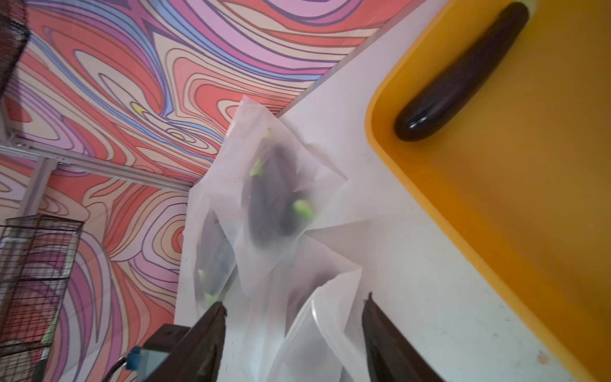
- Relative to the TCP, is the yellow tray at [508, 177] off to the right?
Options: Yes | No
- Yes
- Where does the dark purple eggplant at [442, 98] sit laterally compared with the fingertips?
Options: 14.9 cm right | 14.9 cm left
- 14.9 cm right
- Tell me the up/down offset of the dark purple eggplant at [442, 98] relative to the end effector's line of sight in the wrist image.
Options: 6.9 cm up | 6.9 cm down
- 6.9 cm up
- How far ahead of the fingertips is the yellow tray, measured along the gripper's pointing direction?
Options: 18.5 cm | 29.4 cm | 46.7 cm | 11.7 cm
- 11.7 cm
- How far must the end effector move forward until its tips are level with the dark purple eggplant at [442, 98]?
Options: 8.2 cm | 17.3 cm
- 17.3 cm
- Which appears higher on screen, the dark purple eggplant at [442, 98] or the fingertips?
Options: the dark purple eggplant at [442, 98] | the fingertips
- the dark purple eggplant at [442, 98]
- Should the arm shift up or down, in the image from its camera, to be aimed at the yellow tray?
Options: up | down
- up
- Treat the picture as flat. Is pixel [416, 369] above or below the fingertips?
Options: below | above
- below
